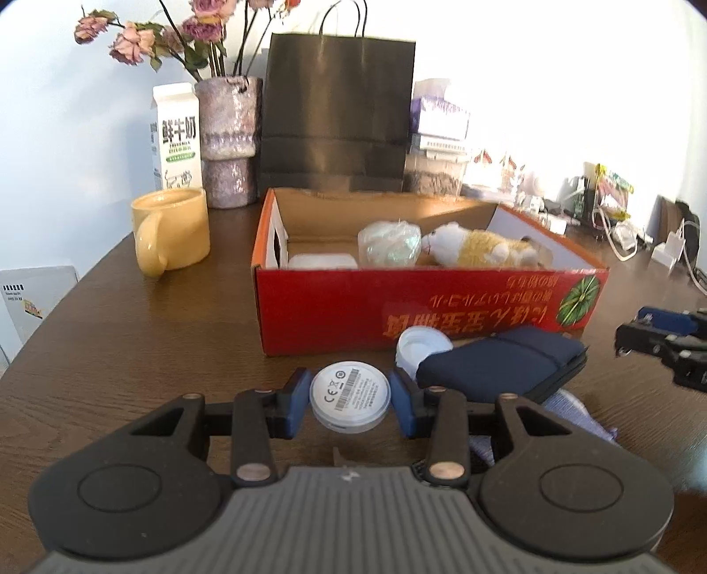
<question>How far away from the viewer does the point at 155,337 sit? Roughly is fine. Don't use digits.</question>
<answer>Twenty-four centimetres.</answer>
<question>Compute the depth of the point at 339,270 in camera coordinates. Roughly is fine. Don't use digits.</question>
<answer>Twenty centimetres.</answer>
<question>Depth reading at the point at 285,295? Roughly is fine. Don't use digits.</question>
<answer>Twenty centimetres.</answer>
<question>Need depth of the point at 256,160 from the camera. Roughly is fine. Don't use digits.</question>
<answer>Fifty-five centimetres.</answer>
<question>Pick the farther one: the point at 601,185 or the point at 276,118.</question>
<answer>The point at 601,185.</answer>
